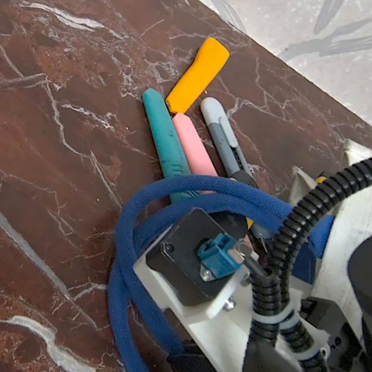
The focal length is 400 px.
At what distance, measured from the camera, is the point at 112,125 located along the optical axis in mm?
373

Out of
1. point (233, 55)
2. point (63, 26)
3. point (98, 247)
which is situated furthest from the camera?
point (233, 55)

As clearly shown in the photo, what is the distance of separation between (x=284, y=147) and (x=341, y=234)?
158mm

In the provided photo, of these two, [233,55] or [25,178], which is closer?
[25,178]

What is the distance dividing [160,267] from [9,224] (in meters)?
0.13

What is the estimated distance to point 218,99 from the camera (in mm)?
505

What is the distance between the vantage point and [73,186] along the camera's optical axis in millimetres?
317

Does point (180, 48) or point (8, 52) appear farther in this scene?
point (180, 48)

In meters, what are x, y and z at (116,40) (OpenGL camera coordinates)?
(-0.072, 0.148, -0.428)

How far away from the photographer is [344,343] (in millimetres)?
261

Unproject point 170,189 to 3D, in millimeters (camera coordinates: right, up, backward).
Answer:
(-15, -2, -342)

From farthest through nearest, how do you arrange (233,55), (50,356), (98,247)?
1. (233,55)
2. (98,247)
3. (50,356)

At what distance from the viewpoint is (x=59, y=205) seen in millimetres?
303

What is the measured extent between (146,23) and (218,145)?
15.9 cm

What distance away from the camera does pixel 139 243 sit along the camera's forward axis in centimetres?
31.4

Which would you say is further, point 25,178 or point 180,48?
point 180,48

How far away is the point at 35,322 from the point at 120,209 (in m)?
0.12

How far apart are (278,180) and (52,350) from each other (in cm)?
32.8

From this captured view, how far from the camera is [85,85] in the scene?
36.9cm

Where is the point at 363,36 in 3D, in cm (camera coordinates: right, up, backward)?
(23.2, 20.0, -66.0)

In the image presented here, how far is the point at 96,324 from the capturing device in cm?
28.8

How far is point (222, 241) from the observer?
213 mm
